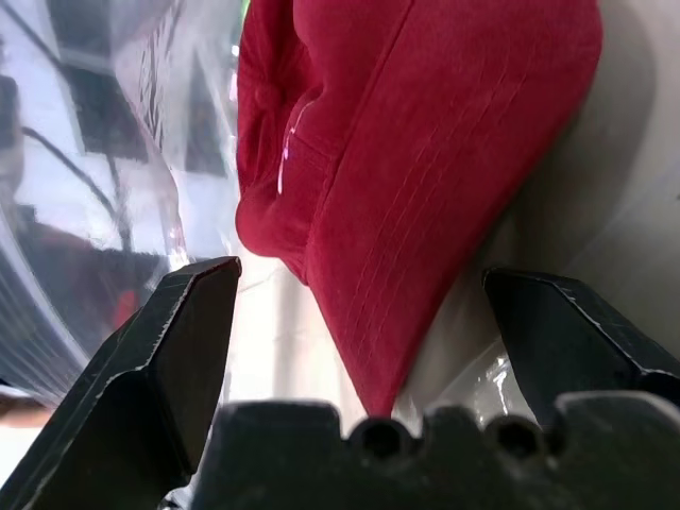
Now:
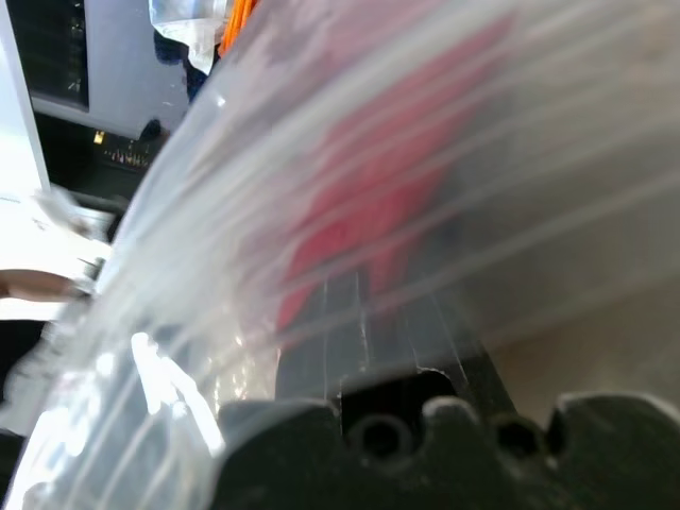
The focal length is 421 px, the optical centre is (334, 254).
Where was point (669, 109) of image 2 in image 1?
out of view
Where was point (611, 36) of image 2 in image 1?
out of view
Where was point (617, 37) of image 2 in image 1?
out of view
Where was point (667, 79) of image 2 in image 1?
out of view
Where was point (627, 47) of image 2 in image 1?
out of view
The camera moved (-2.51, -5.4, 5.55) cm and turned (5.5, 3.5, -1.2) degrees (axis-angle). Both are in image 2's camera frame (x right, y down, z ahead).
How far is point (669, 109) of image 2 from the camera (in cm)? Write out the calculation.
In image 1: out of view, so can't triangulate
Depth ≈ 8.3 cm
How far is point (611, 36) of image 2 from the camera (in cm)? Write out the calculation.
In image 1: out of view, so can't triangulate
Depth ≈ 15.1 cm
